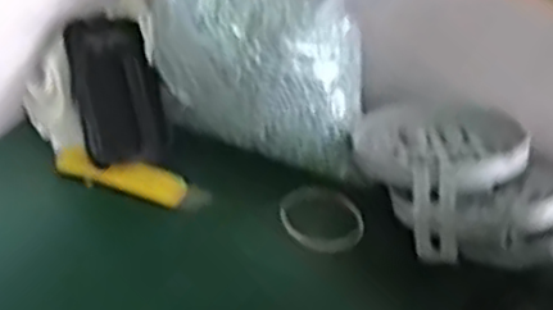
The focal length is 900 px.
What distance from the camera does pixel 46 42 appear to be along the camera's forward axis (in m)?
0.58

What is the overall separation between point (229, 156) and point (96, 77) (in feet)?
0.34

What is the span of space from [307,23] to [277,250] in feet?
0.46

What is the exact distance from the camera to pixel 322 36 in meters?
0.55

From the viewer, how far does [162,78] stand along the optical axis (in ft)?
1.90

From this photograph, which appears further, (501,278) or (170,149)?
(170,149)

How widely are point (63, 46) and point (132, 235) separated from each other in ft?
0.46

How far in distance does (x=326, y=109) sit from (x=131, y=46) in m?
0.14

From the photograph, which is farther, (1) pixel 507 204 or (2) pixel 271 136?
(2) pixel 271 136

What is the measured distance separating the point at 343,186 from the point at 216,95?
101mm

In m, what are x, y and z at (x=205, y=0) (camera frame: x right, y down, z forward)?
(-0.045, -0.098, 0.567)

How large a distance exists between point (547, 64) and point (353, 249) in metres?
0.17

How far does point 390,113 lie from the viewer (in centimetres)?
58.7

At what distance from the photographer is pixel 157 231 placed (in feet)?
1.80

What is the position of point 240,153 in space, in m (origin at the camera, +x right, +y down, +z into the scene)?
(-0.023, -0.001, 0.583)

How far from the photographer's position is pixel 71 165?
0.56 metres

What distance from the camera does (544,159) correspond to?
0.54 m

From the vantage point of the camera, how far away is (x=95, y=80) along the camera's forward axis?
0.59 metres

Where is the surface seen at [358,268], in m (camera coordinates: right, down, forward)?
(0.048, 0.066, 0.528)

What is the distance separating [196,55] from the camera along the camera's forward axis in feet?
1.84
